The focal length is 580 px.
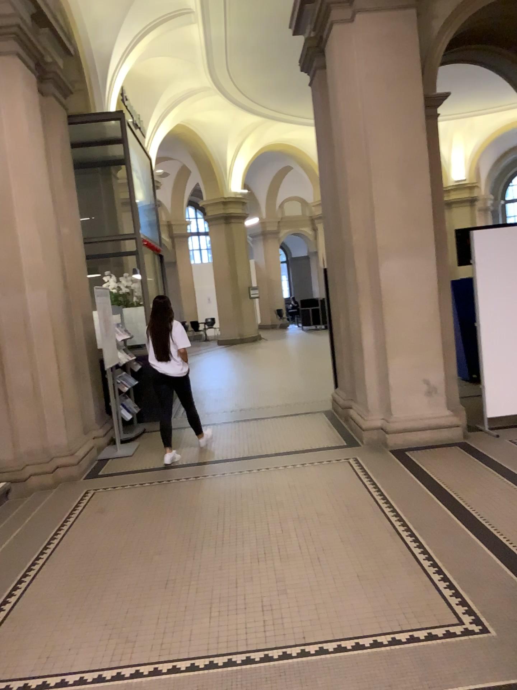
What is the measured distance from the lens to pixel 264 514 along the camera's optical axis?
13.2 feet

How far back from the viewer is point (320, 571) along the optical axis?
3.16 meters

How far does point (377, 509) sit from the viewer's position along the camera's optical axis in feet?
12.9

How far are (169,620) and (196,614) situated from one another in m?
0.13

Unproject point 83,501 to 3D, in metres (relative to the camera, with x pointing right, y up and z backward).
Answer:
(-1.44, -1.29, -4.71)

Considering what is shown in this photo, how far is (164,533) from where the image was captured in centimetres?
390

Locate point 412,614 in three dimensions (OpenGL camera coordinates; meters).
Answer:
(0.71, -1.26, -2.68)

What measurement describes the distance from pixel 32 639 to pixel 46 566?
823mm

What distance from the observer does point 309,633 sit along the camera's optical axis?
2.62m

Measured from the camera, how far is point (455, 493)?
404 centimetres

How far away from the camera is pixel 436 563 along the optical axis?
122 inches

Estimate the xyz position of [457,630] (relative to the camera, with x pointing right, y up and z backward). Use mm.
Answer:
(866, -1255, -2516)

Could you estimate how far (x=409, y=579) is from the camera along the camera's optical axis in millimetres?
2980

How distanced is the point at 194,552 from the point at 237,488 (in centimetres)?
109

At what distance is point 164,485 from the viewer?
4.88m
